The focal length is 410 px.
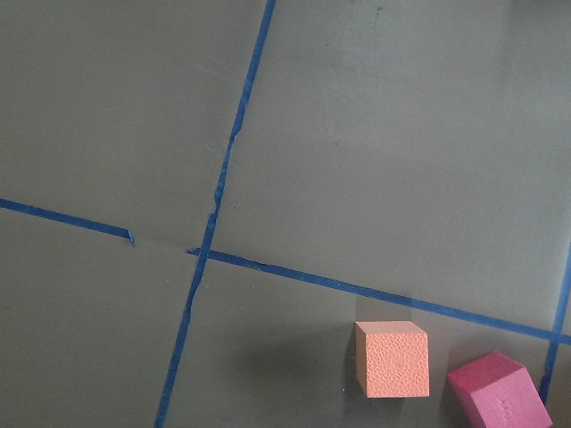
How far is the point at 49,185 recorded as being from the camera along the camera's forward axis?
468 millimetres

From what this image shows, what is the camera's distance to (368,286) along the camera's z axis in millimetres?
456

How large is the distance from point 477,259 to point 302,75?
28.4cm

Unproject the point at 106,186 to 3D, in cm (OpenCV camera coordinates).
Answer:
(-20.4, -2.9, 46.7)

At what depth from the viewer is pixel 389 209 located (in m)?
0.46

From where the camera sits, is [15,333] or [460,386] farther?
[15,333]

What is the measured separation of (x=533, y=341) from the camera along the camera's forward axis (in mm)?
450

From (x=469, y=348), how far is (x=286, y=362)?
20.1 cm

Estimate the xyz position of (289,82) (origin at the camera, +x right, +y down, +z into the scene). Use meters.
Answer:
(0.003, -0.149, 0.471)

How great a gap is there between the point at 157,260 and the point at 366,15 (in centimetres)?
36.7

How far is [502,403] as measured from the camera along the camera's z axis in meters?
0.39

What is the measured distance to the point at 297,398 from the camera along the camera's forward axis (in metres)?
0.45

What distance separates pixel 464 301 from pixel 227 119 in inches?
13.09

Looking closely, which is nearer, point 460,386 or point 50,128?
point 460,386

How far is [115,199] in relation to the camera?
18.34 inches

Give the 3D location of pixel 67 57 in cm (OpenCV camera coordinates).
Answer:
(-25.4, -18.0, 47.6)

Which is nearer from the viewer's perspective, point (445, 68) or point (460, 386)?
point (460, 386)

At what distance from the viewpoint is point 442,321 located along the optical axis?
0.45 meters

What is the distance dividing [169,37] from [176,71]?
1.65 inches

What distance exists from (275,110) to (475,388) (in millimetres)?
354

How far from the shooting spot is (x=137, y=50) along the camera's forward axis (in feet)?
1.56
